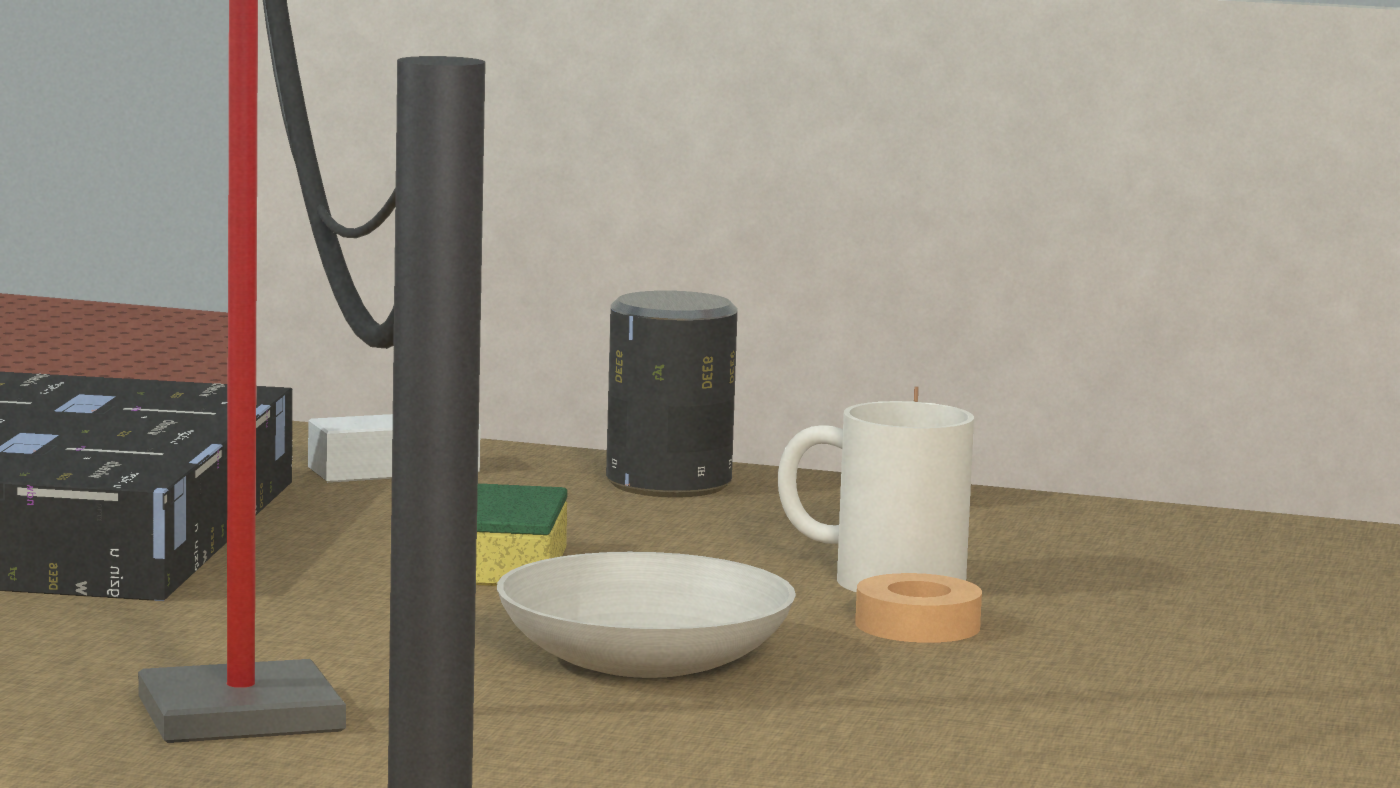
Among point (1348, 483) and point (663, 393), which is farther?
point (1348, 483)

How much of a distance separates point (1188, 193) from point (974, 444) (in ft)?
0.764

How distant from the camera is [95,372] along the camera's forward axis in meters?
6.268

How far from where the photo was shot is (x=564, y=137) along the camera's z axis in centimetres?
241.8

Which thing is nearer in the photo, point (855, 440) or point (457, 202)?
point (457, 202)

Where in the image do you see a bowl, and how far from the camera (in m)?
[645,603], 1.683 m

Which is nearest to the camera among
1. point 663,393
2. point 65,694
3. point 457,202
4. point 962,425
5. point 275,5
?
point 457,202

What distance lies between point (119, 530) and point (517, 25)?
0.798 m

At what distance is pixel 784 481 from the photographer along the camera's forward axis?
1800mm

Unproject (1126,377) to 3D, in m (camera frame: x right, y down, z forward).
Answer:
(0.294, -0.011, 2.337)

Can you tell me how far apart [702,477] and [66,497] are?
412 mm

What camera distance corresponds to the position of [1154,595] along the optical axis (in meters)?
1.782

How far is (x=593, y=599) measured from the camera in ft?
5.509

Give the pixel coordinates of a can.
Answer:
(671,393)

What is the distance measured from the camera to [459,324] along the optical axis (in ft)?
3.737

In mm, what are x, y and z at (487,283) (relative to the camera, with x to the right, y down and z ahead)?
(-154, -80, 2455)

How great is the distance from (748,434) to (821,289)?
119 mm

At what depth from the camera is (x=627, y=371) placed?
6.421ft

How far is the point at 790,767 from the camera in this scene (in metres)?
1.475
